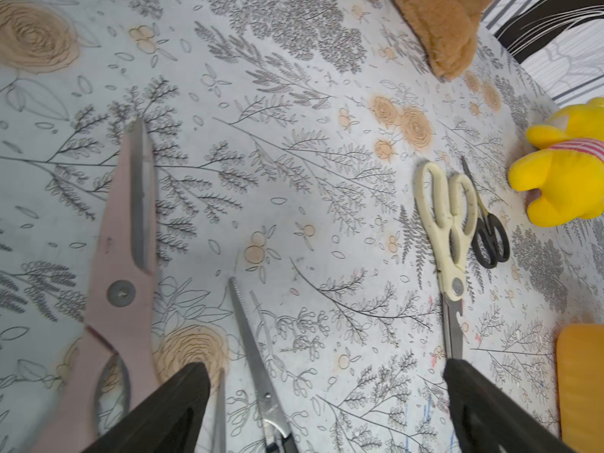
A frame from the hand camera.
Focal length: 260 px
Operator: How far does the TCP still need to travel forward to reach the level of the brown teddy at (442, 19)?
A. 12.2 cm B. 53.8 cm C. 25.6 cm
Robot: C.
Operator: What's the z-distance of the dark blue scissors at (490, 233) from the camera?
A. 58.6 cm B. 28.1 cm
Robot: B.
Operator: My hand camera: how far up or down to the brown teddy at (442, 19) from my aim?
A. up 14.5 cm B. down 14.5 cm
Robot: A.
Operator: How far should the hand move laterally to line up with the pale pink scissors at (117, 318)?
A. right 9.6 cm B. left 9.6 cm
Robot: B.
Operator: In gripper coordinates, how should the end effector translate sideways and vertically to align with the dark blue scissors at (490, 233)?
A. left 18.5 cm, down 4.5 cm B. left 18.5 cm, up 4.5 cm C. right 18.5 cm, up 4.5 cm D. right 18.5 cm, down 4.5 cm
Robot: D.
